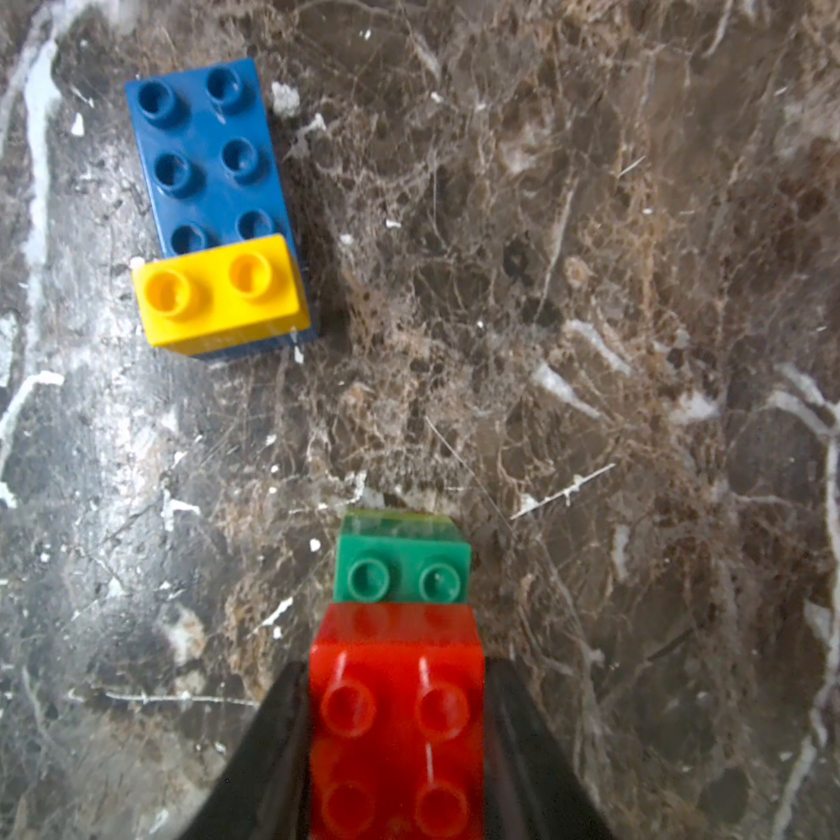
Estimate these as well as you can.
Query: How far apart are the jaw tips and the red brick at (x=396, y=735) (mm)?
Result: 13 mm
